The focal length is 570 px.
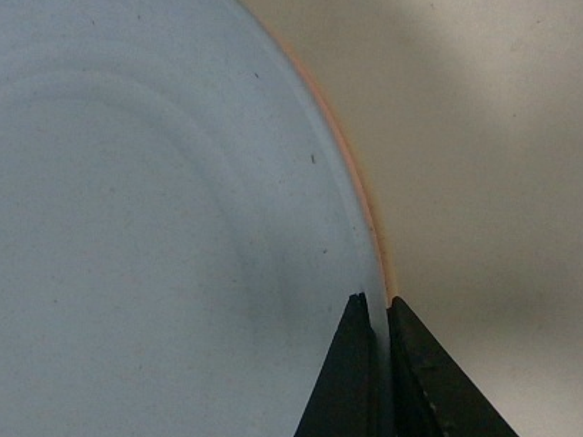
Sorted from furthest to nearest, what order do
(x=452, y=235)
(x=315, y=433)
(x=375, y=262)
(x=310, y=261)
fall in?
(x=452, y=235) > (x=310, y=261) > (x=375, y=262) > (x=315, y=433)

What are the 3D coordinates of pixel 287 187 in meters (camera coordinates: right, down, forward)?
(-0.001, -0.007, 0.122)

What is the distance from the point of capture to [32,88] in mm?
161

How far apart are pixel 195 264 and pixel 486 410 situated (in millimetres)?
80

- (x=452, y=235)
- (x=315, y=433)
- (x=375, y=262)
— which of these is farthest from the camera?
(x=452, y=235)

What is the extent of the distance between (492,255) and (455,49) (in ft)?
0.18

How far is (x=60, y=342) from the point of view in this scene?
0.15 m

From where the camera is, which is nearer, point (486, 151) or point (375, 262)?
point (375, 262)

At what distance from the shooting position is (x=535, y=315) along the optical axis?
0.13 metres

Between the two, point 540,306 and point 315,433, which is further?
point 540,306

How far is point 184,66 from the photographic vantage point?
13.4 centimetres

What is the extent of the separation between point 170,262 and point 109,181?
29mm

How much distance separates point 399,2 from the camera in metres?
0.15

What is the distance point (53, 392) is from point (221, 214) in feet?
0.22

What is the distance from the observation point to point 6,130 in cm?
16.5

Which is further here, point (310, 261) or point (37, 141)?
point (37, 141)

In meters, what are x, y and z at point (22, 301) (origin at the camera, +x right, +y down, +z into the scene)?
(-0.073, 0.022, 0.156)

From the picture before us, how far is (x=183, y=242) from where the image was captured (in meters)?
0.14

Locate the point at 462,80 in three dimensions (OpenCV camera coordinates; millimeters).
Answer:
(44, -36, 143)

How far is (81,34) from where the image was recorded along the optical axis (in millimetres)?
149

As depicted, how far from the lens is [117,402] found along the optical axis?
0.14m

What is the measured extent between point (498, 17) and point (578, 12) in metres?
0.02

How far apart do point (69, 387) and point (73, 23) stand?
95 millimetres
